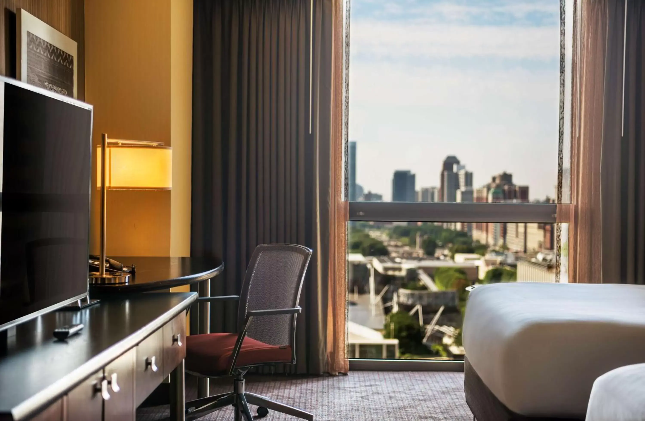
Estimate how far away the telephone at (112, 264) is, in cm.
262.5
